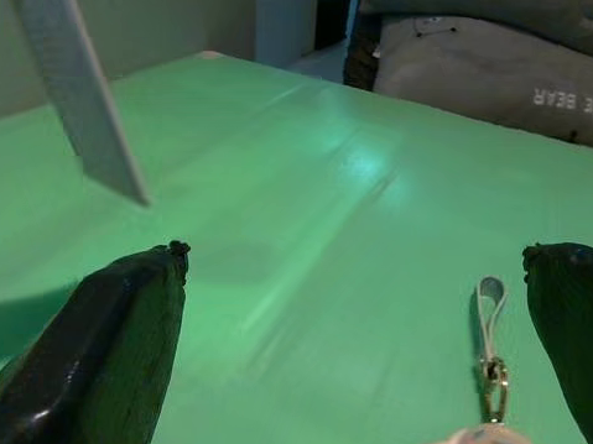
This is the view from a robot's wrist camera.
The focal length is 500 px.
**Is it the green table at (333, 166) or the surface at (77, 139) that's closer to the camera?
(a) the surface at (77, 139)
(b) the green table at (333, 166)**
(a) the surface at (77, 139)

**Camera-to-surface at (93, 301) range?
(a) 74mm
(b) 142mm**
(a) 74mm

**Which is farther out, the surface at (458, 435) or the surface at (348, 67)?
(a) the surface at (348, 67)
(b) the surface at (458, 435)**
(a) the surface at (348, 67)

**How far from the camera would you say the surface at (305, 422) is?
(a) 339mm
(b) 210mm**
(b) 210mm

